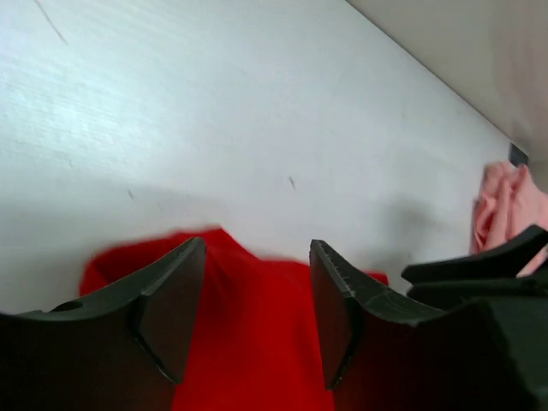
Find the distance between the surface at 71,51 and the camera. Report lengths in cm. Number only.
17.2
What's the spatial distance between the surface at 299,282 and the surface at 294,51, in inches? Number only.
7.2
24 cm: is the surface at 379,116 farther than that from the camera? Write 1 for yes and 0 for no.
1
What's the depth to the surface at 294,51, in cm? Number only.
26.3
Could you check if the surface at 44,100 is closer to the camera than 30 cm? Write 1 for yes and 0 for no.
1
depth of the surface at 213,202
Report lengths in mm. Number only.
229
